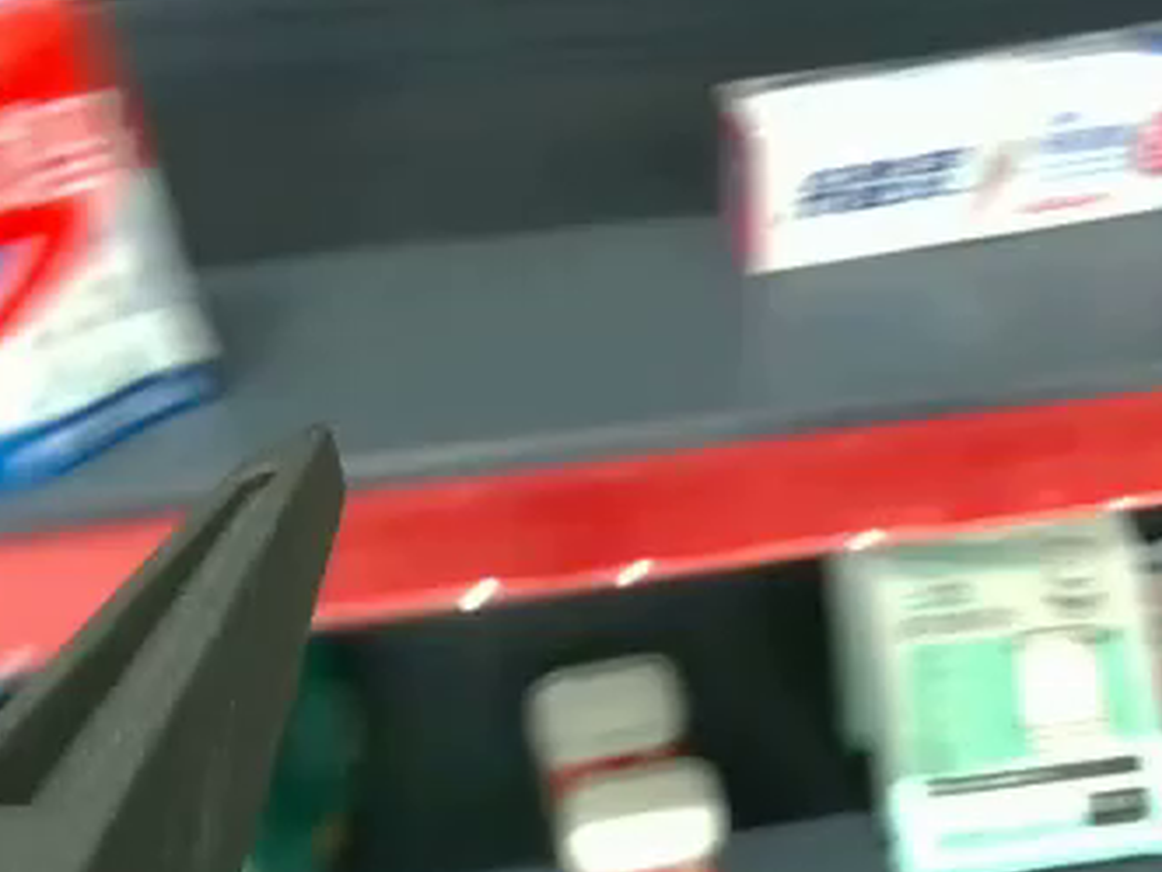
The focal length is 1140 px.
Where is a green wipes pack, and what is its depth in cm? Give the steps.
Location: (1002, 695)
Edge pixels: (848, 727), (1157, 681)
Size in pixels = sqrt((1157 - 848)**2 + (727 - 681)**2) = 312 px
Real size ~ 19.3 cm
Depth = focal length * real size / size in pixels = 1140 * 19.3 / 312 = 70.5 cm
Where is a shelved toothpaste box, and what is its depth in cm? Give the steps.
Location: (908, 155)
Edge pixels: (980, 55), (1005, 232)
Size in pixels = sqrt((1005 - 980)**2 + (232 - 55)**2) = 179 px
Real size ~ 6.5 cm
Depth = focal length * real size / size in pixels = 1140 * 6.5 / 179 = 41.4 cm
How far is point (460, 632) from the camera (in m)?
0.802
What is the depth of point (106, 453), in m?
0.370
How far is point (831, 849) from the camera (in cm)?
71.3
